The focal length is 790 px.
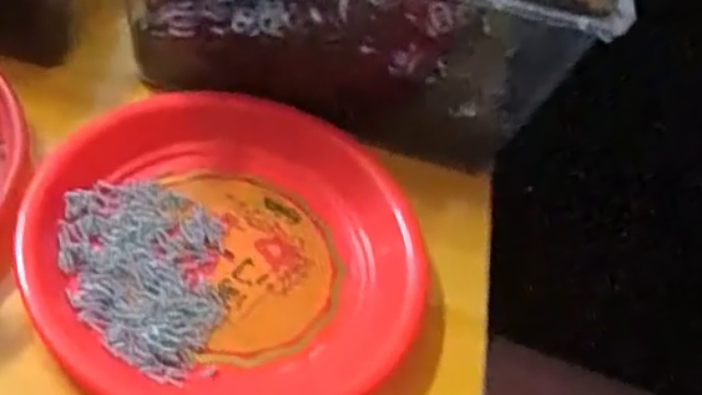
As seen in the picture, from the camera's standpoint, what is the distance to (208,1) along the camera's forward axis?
518mm

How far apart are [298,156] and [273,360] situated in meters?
0.151

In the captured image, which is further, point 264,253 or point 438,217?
point 438,217

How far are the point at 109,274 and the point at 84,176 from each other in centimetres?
7.1

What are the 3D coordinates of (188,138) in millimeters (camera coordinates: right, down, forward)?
(-106, -38, 507)

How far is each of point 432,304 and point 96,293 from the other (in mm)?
196

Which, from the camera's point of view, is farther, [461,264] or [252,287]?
[461,264]

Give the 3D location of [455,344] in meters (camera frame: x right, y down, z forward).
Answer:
(0.058, 0.086, 0.467)

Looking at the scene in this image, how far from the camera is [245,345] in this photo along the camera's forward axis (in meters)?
0.430

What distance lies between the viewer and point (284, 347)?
0.436 metres

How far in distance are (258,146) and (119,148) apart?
3.64 inches

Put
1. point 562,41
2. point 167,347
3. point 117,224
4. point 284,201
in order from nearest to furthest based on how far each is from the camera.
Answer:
1. point 167,347
2. point 117,224
3. point 284,201
4. point 562,41

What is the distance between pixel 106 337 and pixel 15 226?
0.083 m

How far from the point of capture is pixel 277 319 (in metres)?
0.446

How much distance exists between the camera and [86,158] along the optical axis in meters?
0.468

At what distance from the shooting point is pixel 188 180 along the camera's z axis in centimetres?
49.6

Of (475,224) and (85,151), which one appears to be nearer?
(85,151)

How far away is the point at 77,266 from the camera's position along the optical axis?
42.9 cm

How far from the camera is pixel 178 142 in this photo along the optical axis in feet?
1.653

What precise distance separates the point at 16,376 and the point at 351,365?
17.8 cm

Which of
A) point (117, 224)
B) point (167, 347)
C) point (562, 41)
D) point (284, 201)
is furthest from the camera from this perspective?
point (562, 41)

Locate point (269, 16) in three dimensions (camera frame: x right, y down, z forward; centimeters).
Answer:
(-5.2, -11.0, 49.4)

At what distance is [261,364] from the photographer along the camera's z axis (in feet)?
1.398
